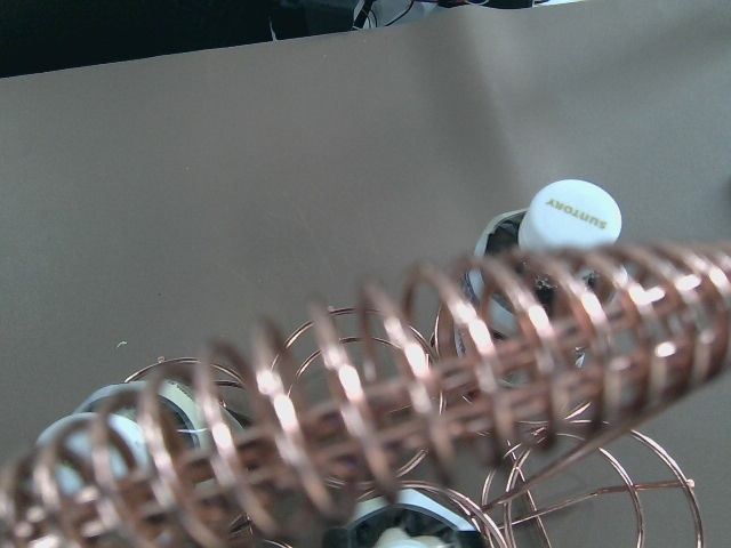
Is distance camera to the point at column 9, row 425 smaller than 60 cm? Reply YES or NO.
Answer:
YES
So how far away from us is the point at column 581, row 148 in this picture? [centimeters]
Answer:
61.0
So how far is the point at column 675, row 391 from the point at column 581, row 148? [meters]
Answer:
0.410
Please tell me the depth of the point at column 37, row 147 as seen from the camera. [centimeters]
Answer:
52.9
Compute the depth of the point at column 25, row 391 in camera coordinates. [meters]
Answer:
0.435
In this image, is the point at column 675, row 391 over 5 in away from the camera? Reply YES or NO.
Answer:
YES
